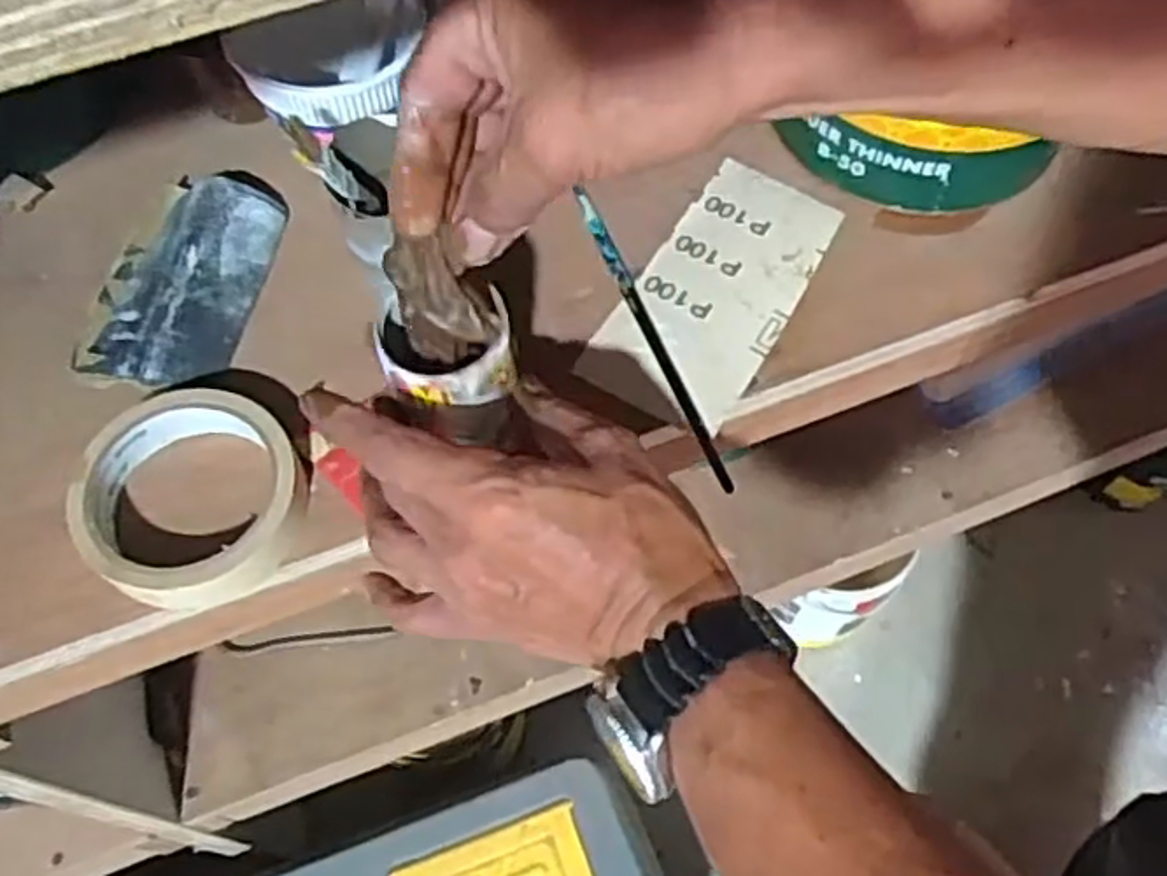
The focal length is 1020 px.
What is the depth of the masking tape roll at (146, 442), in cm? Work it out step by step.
Opposite edges: (66, 496), (308, 496)
Real span ~ 10.5 cm
Span in the image = 308 - 66 = 242 px
Depth = focal length * real span / span in the image = 1020 * 10.5 / 242 = 44.3 cm
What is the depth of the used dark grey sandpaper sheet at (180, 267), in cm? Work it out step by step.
Opposite edges: (234, 170), (141, 387)
Real span ~ 11.5 cm
Span in the image = sqrt((234 - 141)**2 + (387 - 170)**2) = 236 px
Depth = focal length * real span / span in the image = 1020 * 11.5 / 236 = 49.7 cm
